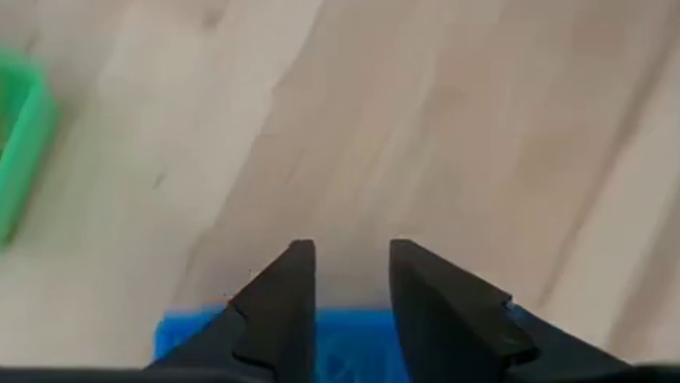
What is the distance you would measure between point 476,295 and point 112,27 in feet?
0.843

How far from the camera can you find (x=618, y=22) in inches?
12.23

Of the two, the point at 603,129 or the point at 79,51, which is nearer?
the point at 79,51

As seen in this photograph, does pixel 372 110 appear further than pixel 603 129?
No

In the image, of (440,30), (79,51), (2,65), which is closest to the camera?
(2,65)

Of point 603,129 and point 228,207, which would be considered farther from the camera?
point 603,129

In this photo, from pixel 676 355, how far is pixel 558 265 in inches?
3.73

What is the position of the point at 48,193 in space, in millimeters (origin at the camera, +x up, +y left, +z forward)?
(-1, 157, 259)

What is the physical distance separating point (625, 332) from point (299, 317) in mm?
300

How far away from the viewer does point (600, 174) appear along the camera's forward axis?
0.310m

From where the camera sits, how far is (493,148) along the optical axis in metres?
0.299

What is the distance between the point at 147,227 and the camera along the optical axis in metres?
0.268

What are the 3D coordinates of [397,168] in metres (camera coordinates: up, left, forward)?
(0.013, -0.032, 0.290)

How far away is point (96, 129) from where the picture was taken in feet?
0.861

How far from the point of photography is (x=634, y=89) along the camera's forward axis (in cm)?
31.3

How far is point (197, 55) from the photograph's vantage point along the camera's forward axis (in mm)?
271

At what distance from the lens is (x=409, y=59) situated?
0.290 m

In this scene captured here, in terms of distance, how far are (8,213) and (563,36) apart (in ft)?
1.059

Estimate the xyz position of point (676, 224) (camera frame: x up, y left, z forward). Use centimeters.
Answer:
(-2.0, -20.3, 31.8)

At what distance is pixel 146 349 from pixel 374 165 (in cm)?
16.2

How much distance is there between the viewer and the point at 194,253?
0.272 meters

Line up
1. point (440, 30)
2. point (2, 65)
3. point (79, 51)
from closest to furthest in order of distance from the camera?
1. point (2, 65)
2. point (79, 51)
3. point (440, 30)

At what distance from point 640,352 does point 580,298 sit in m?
0.052
